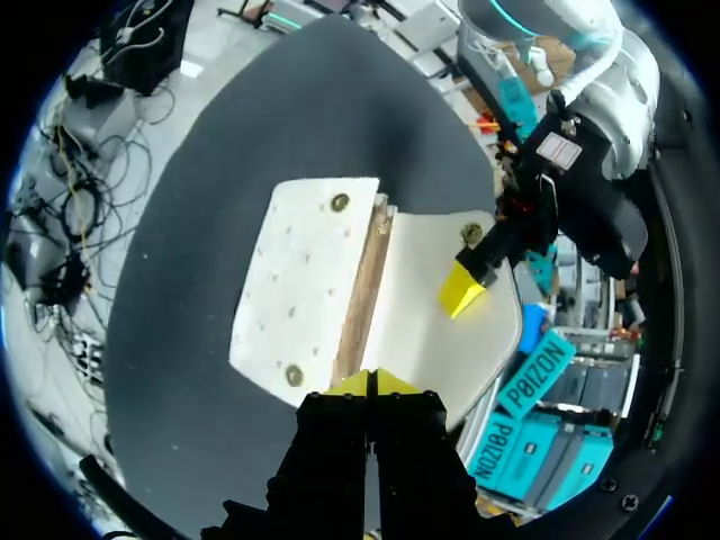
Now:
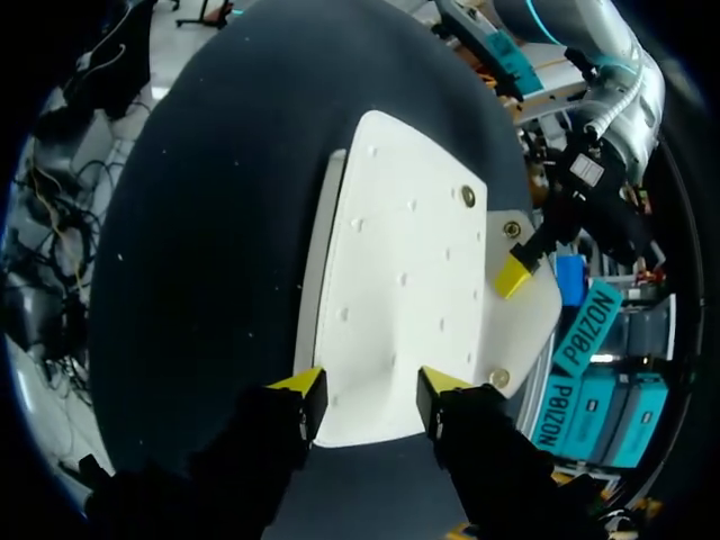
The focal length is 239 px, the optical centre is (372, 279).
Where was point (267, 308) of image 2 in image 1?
[223, 303]
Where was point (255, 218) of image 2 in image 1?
[225, 250]
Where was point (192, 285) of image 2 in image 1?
[185, 281]
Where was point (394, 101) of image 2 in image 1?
[347, 163]
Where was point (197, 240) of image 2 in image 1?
[191, 256]
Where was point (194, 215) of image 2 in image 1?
[191, 241]
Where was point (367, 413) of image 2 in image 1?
[261, 375]
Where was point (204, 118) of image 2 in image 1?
[203, 175]
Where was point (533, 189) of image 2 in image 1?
hidden
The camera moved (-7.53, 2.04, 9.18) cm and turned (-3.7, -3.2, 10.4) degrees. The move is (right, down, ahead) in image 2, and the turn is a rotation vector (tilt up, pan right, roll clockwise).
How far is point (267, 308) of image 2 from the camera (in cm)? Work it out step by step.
Match in image 1: (223, 303)
Lens distortion: too large to triangulate
Estimated depth ~ 13.9 cm
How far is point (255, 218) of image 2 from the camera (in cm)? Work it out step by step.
Match in image 1: (225, 250)
Lens distortion: too large to triangulate
Estimated depth ~ 13.6 cm
